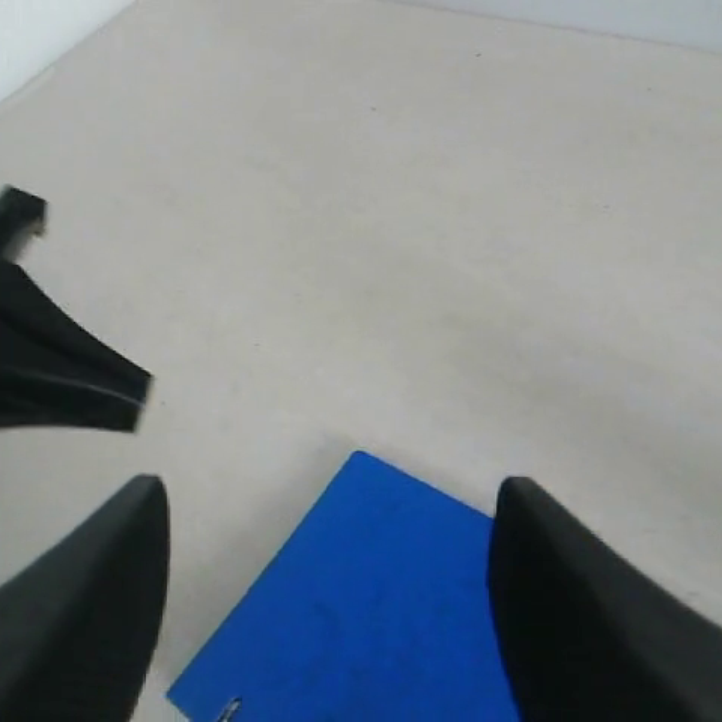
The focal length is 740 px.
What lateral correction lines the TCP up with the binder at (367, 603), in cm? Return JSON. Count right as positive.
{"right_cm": 1.7}
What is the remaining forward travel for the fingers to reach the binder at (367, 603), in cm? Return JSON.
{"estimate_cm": 18.3}
